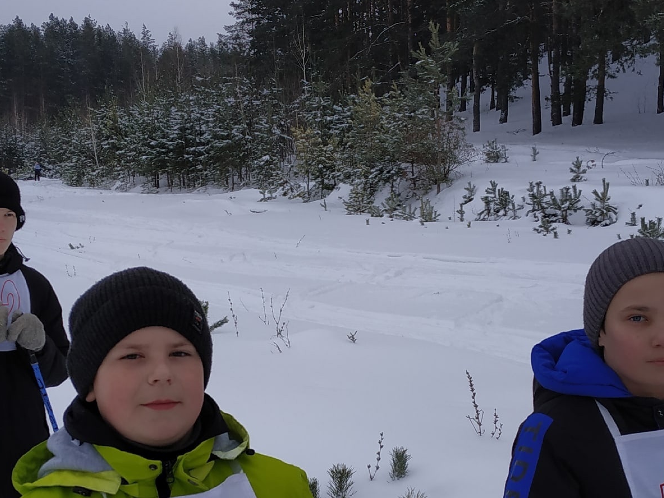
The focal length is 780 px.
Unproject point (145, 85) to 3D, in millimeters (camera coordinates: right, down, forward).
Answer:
(-8092, -6952, 33917)

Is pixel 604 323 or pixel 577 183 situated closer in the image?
pixel 604 323

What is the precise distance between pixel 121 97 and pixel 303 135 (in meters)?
56.7

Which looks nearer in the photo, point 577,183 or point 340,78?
point 577,183

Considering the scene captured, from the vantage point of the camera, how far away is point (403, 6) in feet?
101

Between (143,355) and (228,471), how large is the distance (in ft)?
0.98

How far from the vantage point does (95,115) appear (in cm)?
3242

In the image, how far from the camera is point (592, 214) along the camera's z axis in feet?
38.1

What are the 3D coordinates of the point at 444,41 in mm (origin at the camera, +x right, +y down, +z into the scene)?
(3696, -6843, 26849)

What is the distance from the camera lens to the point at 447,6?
2545 cm

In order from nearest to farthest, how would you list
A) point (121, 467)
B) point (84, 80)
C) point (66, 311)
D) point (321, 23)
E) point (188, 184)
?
1. point (121, 467)
2. point (66, 311)
3. point (188, 184)
4. point (321, 23)
5. point (84, 80)

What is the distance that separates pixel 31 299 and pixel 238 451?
78.6 inches

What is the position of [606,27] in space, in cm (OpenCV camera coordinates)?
(696, -556, 2072)

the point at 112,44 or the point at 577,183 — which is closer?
the point at 577,183

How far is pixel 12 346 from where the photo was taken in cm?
290

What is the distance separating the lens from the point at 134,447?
146cm

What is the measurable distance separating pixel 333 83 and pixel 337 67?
132 centimetres

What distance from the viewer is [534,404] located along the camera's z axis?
179cm

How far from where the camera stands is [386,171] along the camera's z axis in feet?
53.6

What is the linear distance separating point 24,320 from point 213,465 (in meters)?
1.58

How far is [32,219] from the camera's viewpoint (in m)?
18.4

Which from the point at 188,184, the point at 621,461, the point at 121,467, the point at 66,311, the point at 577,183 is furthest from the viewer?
the point at 188,184

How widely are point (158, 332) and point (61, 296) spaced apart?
9429mm
